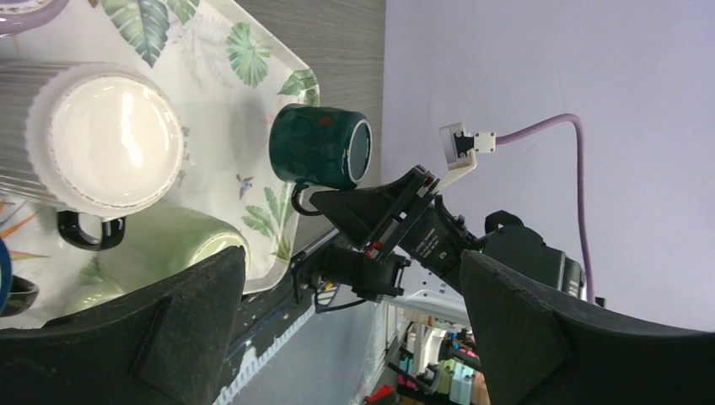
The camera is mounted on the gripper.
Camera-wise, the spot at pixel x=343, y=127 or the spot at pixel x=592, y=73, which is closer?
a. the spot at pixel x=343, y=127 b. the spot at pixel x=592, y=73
a. the spot at pixel x=343, y=127
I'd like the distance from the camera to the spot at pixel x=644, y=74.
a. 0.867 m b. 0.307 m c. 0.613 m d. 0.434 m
c. 0.613 m
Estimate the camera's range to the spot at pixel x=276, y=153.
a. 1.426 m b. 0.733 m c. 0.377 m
c. 0.377 m
